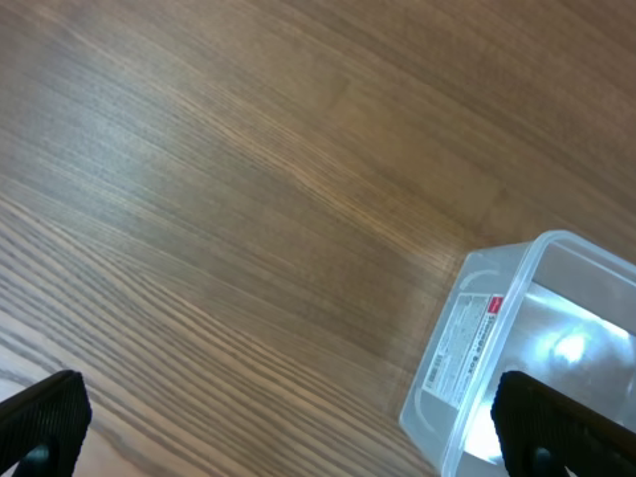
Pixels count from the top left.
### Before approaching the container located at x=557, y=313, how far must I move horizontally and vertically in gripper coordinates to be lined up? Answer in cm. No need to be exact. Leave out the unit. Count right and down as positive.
+23, +15

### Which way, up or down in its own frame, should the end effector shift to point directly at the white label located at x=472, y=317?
down

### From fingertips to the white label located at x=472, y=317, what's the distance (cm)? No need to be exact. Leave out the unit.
24

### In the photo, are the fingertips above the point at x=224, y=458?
yes

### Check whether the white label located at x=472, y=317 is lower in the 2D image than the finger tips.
no

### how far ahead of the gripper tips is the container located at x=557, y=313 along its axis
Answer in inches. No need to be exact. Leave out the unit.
9

